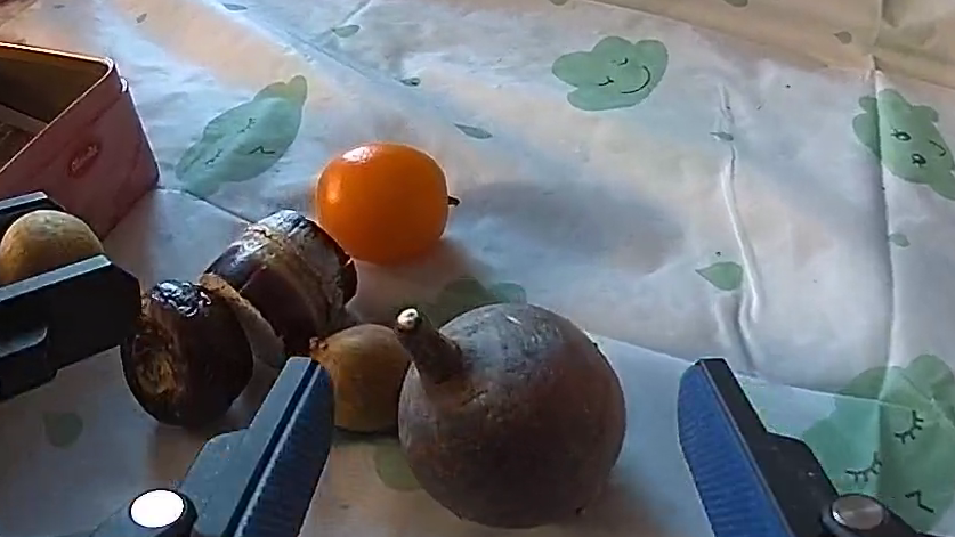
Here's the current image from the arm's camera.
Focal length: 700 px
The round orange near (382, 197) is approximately 4 centimeters in width.
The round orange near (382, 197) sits 19 centimeters from the camera.
